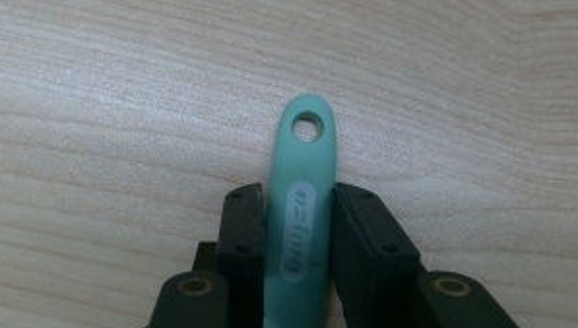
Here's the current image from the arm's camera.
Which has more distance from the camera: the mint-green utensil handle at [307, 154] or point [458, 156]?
Point [458, 156].
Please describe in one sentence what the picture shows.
The picture shows a mint-green handle with a round hole near its end, positioned between two black gripper fingers over a light wood-grain surface.
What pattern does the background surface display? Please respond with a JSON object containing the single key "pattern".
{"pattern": "wood grain"}
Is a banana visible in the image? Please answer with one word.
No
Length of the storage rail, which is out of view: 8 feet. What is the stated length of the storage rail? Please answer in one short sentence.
The storage rail is 8 feet long.
